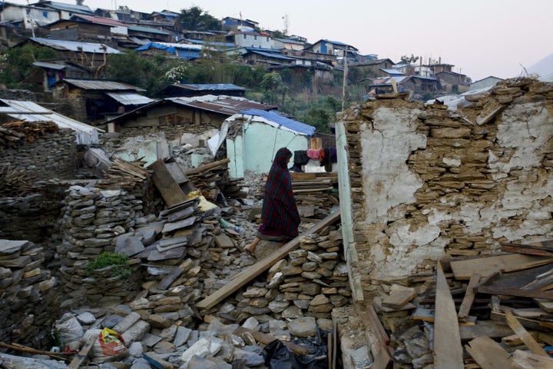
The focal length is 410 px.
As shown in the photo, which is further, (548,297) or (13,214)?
(13,214)

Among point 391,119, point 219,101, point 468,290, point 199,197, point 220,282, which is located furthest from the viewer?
point 219,101

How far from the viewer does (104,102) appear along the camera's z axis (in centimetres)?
2430

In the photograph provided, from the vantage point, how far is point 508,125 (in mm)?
4363

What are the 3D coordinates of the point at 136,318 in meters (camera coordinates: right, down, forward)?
(-1.78, 1.70, 5.19)

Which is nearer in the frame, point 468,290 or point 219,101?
point 468,290

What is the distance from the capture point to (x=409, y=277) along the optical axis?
4.73m

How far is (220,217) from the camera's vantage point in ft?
25.0

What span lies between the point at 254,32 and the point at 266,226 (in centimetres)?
4655

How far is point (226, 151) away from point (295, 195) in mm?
6926

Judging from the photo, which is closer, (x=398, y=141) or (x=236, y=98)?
(x=398, y=141)

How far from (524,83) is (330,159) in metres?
3.97

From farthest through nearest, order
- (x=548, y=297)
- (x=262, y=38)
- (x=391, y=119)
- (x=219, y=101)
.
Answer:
(x=262, y=38) > (x=219, y=101) > (x=391, y=119) > (x=548, y=297)

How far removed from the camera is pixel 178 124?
62.9 ft

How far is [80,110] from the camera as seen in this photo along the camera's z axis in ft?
76.1

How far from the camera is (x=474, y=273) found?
400 cm

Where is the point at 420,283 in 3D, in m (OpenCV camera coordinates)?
(1.67, 1.14, 4.74)

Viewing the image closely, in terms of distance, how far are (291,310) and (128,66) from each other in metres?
25.8

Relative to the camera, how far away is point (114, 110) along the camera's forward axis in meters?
24.6

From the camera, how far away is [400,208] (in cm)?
462

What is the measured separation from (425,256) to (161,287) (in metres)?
3.57

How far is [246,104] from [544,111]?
684 inches

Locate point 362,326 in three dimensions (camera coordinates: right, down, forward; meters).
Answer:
(1.00, 1.64, 4.72)
